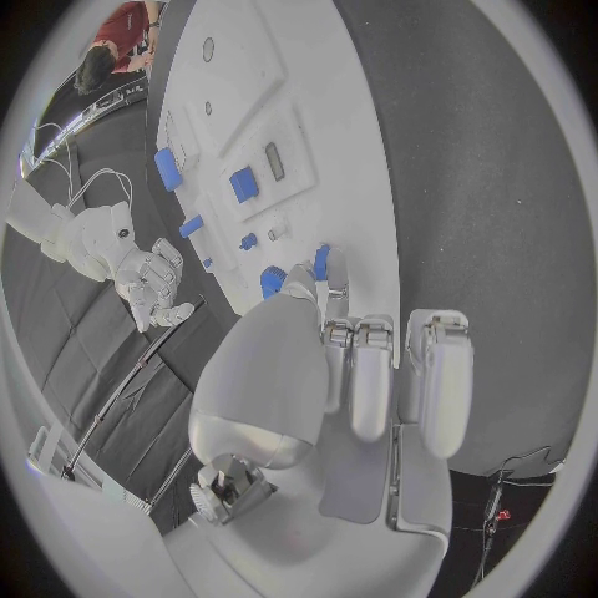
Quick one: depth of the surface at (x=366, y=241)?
5 inches
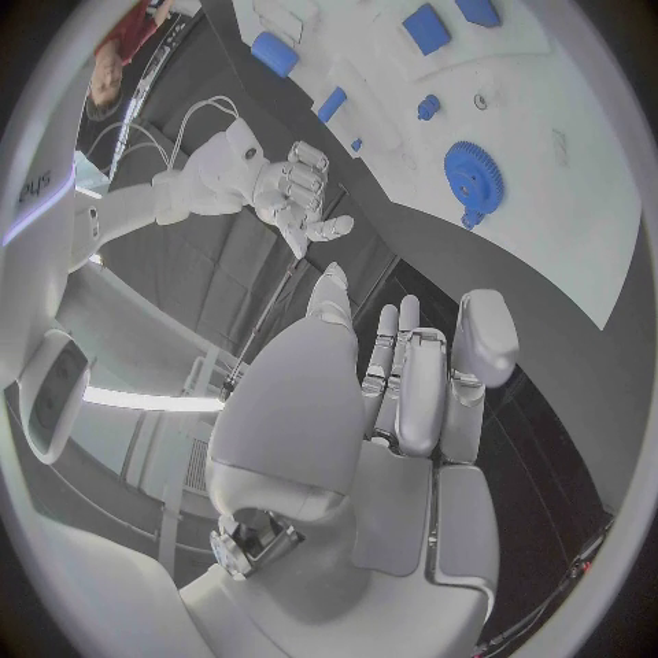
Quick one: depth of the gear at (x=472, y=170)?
4 inches
